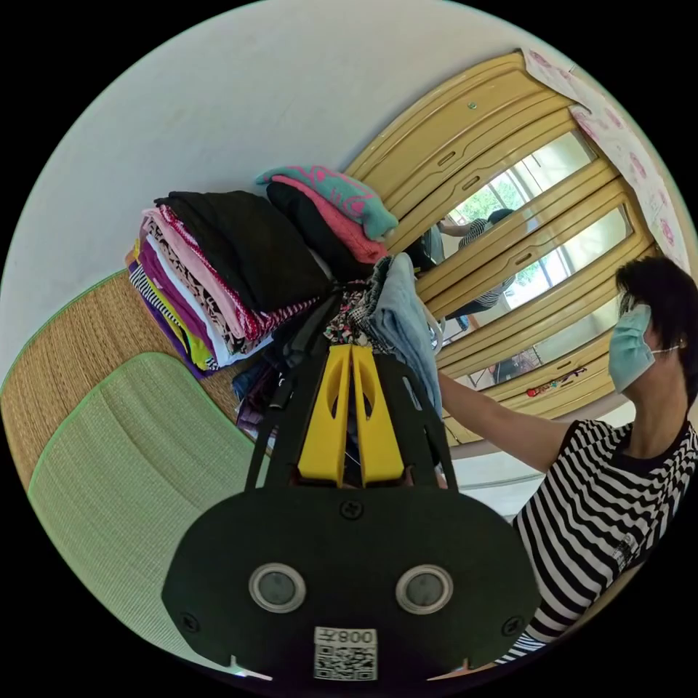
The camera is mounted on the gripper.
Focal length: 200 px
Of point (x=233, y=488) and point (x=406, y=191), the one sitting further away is point (x=406, y=191).
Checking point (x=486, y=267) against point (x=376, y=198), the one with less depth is point (x=376, y=198).
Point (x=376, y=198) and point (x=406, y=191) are 0.288 m apart.
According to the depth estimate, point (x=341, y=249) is 0.658 m from the camera.
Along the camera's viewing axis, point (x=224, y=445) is 0.481 m out.
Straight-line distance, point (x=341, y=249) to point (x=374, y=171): 0.513 m.
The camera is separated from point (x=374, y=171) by 0.722 m.
